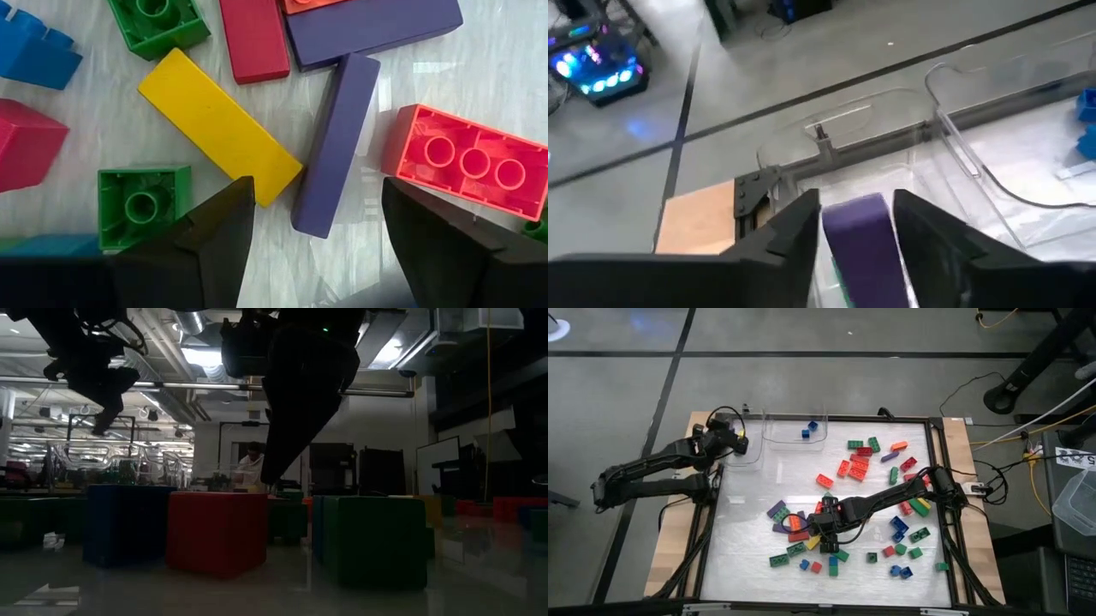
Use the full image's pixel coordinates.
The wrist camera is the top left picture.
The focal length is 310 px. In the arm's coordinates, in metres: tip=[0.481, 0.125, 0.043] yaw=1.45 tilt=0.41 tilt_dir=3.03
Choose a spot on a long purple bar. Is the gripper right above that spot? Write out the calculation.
Long purple bar: at (333, 145)
Going straight down, the gripper lands at: (315, 185)
Offset right in the picture: about 0.007 m
Offset up in the picture: about 0.017 m
Picture right, in the arm's axes = (cos(yaw), sin(yaw)) = (cos(1.45), sin(1.45)) = (0.121, 0.993)
Picture up, in the arm's axes = (-sin(yaw), cos(yaw)) = (-0.993, 0.121)
Move = offset right * picture right + offset up * picture up = 0.007 * (0.121, 0.993) + 0.017 * (-0.993, 0.121) = (-0.016, 0.009) m
Goal = tip + move = (0.481, 0.125) + (-0.016, 0.009) = (0.465, 0.134) m
Length of the move = sqrt((-0.016)^2 + 0.009^2) = 0.018 m
Lined up (within 0.02 m)? 0.018 < 0.02, so yes
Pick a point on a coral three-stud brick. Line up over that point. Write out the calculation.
Coral three-stud brick: at (473, 160)
Going straight down, the gripper lands at: (315, 185)
Offset right in the picture: about 0.069 m
Offset up in the picture: about 0.010 m
Picture right, in the arm's axes = (cos(yaw), sin(yaw)) = (cos(1.45), sin(1.45)) = (0.121, 0.993)
Picture up, in the arm's axes = (-sin(yaw), cos(yaw)) = (-0.993, 0.121)
Move = offset right * picture right + offset up * picture up = 0.069 * (0.121, 0.993) + 0.010 * (-0.993, 0.121) = (-0.002, 0.070) m
Goal = tip + move = (0.481, 0.125) + (-0.002, 0.070) = (0.479, 0.195) m
Length of the move = sqrt((-0.002)^2 + 0.070^2) = 0.070 m
Lined up before moving (within 0.02 m)? 0.070 >= 0.02, so no
